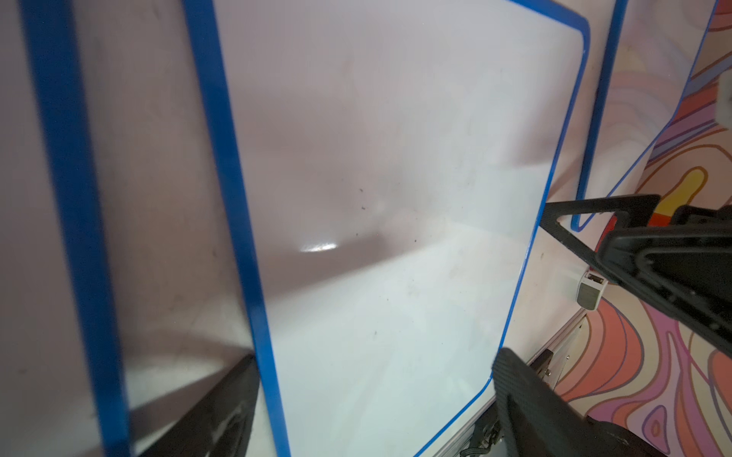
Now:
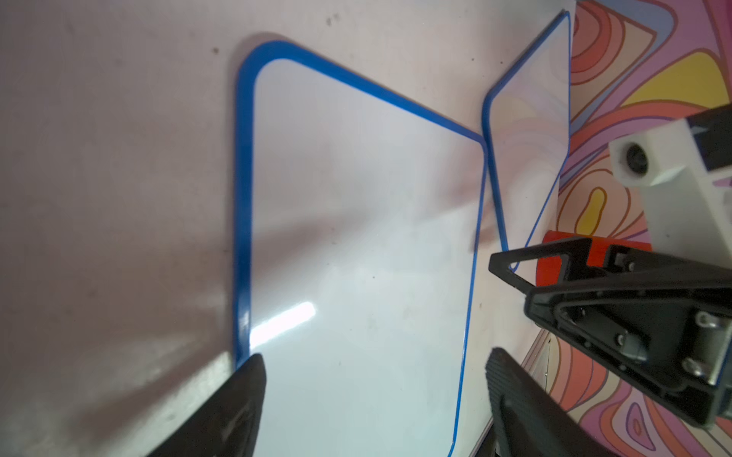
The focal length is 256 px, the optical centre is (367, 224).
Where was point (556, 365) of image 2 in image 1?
[581, 350]
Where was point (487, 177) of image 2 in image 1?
[596, 102]
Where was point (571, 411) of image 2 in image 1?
[583, 400]
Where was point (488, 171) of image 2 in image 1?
[600, 95]
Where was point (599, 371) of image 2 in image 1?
[629, 366]
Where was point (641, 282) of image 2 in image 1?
moved
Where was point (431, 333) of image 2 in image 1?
[495, 261]
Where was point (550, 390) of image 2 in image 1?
[565, 376]
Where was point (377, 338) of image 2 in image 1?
[450, 238]
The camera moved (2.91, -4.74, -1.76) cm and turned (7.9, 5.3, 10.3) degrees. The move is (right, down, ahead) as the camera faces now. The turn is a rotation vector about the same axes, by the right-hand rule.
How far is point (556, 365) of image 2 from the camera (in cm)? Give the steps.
Same point in image 1: (581, 350)
Lens distortion: small, but non-square pixels can throw off triangulation
Depth by eye ≈ 57.9 cm
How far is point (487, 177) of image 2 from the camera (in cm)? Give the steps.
Same point in image 1: (596, 102)
Lens distortion: small
Without the rotation = (596, 102) rotated by (-7.9, -5.3, -10.3) degrees = (526, 118)
Shift in y = 118 - 177 = -59 px
Pixels from centre = 118 - 224 = -106 px
Depth = (focal length × move down - pixels from centre × move ahead) / shift = (256 × (-4.74) - (-106) × (-1.76)) / (-59) = (-1213.44 - 186.56) / (-59) = -1400 / (-59) = 23.7 cm
